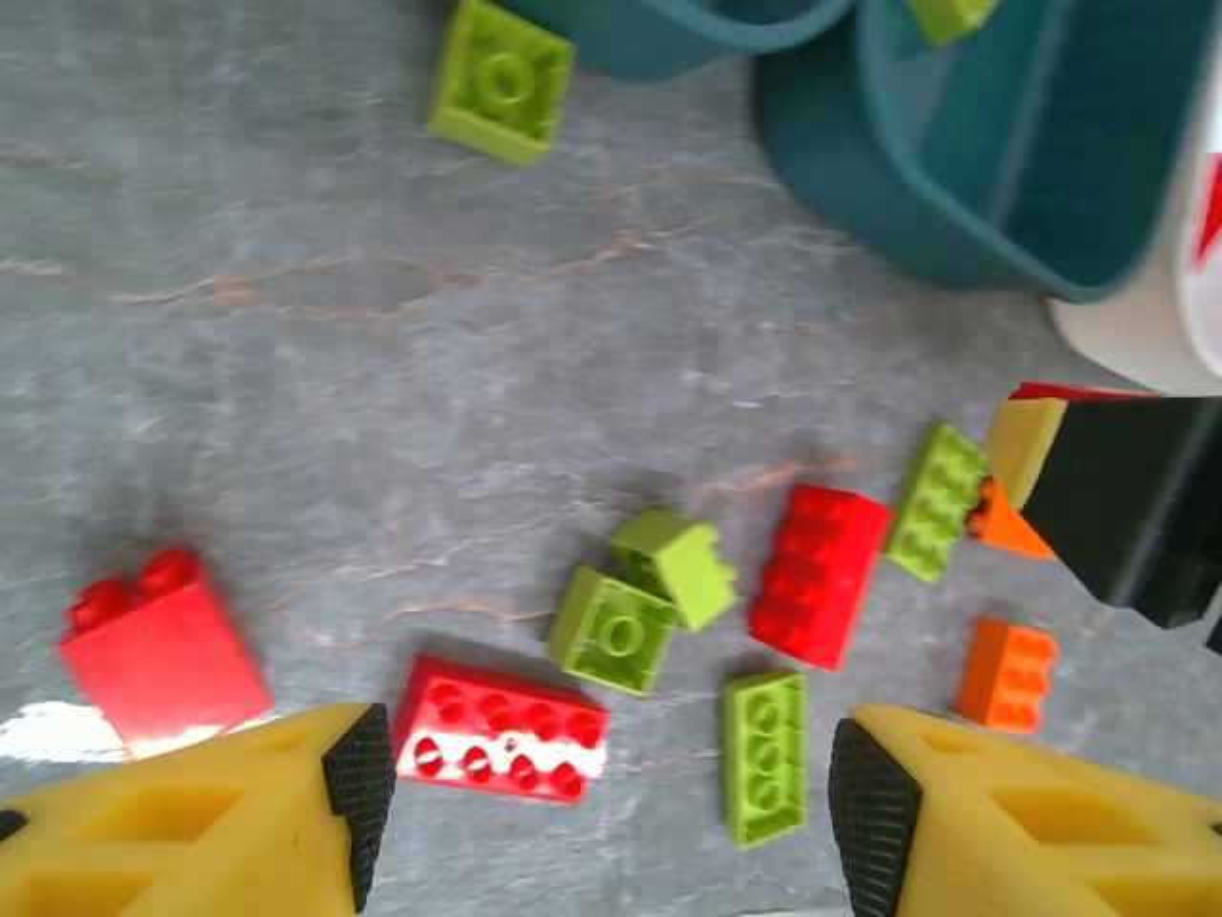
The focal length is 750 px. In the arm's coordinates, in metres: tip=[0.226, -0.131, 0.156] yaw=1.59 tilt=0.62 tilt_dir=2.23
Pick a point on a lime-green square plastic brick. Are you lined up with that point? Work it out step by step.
Lime-green square plastic brick: at (506, 67)
Spot straight below the gripper: (368, 538)
Error right in the image ~ 0.040 m
Error up in the image ~ 0.133 m
Image right, in the arm's axes = (cos(yaw), sin(yaw)) = (cos(1.59), sin(1.59)) = (-0.019, 1.000)
Image up, in the arm's axes = (-sin(yaw), cos(yaw)) = (-1.000, -0.019)
Move = error right * image right + error up * image up = 0.040 * (-0.019, 1.000) + 0.133 * (-1.000, -0.019) = (-0.134, 0.037) m
Goal = tip + move = (0.226, -0.131) + (-0.134, 0.037) = (0.092, -0.094) m
Distance to move = sqrt((-0.134)**2 + 0.037**2) = 0.139 m
Lined up (within 0.02 m)? 0.139 >= 0.02, so no
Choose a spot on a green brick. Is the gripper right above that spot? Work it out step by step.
Green brick: at (669, 554)
Spot straight below the gripper: (368, 538)
Error right in the image ~ 0.085 m
Error up in the image ~ -0.010 m
Image right, in the arm's axes = (cos(yaw), sin(yaw)) = (cos(1.59), sin(1.59)) = (-0.019, 1.000)
Image up, in the arm's axes = (-sin(yaw), cos(yaw)) = (-1.000, -0.019)
Move = error right * image right + error up * image up = 0.085 * (-0.019, 1.000) + (-0.010) * (-1.000, -0.019) = (0.008, 0.085) m
Goal = tip + move = (0.226, -0.131) + (0.008, 0.085) = (0.234, -0.046) m
Distance to move = sqrt(0.008**2 + 0.085**2) = 0.085 m
Lined up (within 0.02 m)? 0.085 >= 0.02, so no
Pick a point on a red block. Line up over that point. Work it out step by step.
Red block: at (472, 726)
Spot straight below the gripper: (368, 538)
Error right in the image ~ 0.024 m
Error up in the image ~ -0.057 m
Image right, in the arm's axes = (cos(yaw), sin(yaw)) = (cos(1.59), sin(1.59)) = (-0.019, 1.000)
Image up, in the arm's axes = (-sin(yaw), cos(yaw)) = (-1.000, -0.019)
Move = error right * image right + error up * image up = 0.024 * (-0.019, 1.000) + (-0.057) * (-1.000, -0.019) = (0.057, 0.025) m
Goal = tip + move = (0.226, -0.131) + (0.057, 0.025) = (0.283, -0.106) m
Distance to move = sqrt(0.057**2 + 0.025**2) = 0.062 m
Lined up to begin with (within 0.02 m)? 0.062 >= 0.02, so no
